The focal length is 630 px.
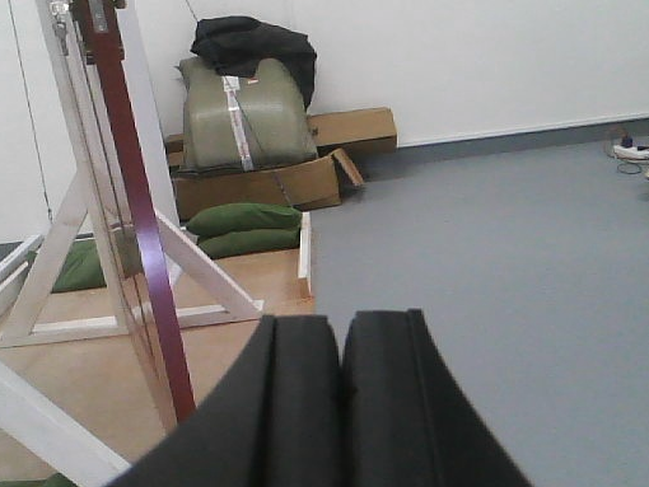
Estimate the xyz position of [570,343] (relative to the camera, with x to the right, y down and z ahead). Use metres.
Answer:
(0.692, 0.281, 1.790)

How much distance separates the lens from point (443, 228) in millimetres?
2663

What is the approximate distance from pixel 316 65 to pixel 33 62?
1441 millimetres

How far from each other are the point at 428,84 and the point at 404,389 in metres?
3.515

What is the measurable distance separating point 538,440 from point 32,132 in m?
2.230

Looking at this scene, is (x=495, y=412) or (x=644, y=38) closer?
(x=495, y=412)

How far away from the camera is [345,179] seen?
3279 mm

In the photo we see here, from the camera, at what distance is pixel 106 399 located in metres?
1.808

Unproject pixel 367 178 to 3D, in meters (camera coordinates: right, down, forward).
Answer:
(0.237, -0.361, 3.470)

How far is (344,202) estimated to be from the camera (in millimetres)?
3142

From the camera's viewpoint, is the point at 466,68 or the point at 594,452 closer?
the point at 594,452

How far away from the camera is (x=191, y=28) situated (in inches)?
130.26

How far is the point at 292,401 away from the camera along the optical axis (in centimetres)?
9.7

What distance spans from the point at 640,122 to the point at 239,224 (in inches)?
95.88

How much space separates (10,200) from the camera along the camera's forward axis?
2.741m

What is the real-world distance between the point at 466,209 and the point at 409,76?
3.218 feet

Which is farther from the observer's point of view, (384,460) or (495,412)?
(495,412)

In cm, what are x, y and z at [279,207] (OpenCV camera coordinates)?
(-19.0, -15.1, 264.5)

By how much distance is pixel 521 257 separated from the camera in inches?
91.42

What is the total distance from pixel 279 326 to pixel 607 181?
3158mm

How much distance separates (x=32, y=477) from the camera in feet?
5.209

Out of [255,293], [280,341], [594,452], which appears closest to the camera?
[280,341]

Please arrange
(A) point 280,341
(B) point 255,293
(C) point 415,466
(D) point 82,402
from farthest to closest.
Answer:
1. (B) point 255,293
2. (D) point 82,402
3. (A) point 280,341
4. (C) point 415,466
